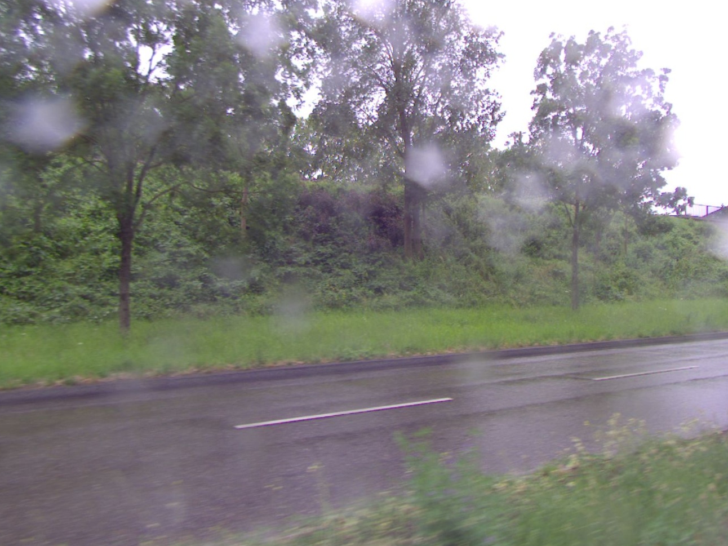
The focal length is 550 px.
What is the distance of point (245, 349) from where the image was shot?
995 cm

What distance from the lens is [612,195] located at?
63.9 feet

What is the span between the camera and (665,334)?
1535 cm

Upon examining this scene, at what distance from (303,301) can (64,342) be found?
7708 millimetres

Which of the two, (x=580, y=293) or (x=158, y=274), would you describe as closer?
(x=158, y=274)

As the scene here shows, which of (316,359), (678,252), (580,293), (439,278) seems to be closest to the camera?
(316,359)

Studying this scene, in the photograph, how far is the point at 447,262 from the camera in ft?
78.4

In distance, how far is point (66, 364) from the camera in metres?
8.85

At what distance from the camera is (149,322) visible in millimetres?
13248

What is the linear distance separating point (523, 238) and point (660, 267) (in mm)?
7763

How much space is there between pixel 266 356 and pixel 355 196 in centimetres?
1645

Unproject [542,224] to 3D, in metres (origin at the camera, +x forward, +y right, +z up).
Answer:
(29.45, 9.44, 2.47)

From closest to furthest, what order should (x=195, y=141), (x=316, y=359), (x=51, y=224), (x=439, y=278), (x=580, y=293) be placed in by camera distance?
1. (x=195, y=141)
2. (x=316, y=359)
3. (x=51, y=224)
4. (x=580, y=293)
5. (x=439, y=278)

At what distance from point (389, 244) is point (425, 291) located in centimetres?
310

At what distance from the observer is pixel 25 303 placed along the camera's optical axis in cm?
1381

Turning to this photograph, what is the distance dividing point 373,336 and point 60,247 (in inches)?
441

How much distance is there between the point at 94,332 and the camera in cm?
1157

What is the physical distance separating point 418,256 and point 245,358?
49.3 feet

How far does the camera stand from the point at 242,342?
10467 mm

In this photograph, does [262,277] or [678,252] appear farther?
[678,252]

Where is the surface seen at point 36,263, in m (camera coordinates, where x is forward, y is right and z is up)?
(15.68, -9.33, 0.25)

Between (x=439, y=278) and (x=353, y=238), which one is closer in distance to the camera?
(x=439, y=278)

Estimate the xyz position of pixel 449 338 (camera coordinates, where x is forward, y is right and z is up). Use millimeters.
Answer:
(12229, 1887, -1379)
